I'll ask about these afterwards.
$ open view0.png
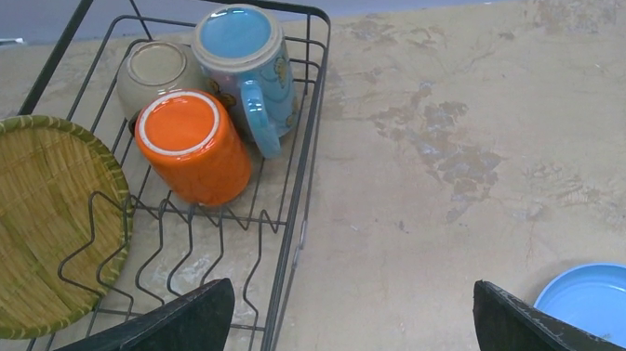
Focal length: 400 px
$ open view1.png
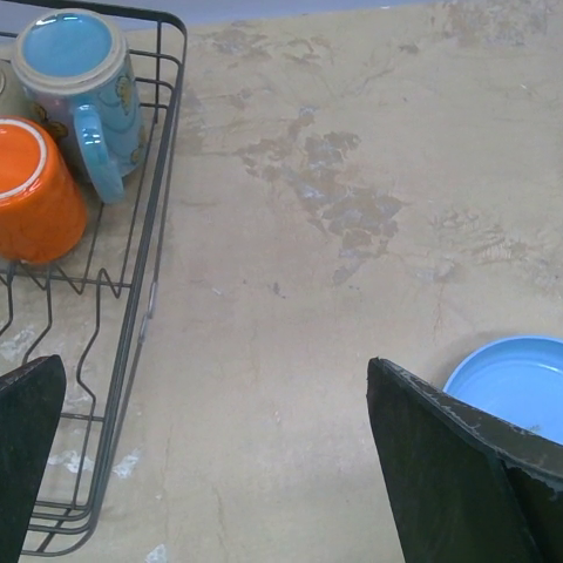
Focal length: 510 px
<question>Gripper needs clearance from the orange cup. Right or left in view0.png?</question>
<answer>right</answer>
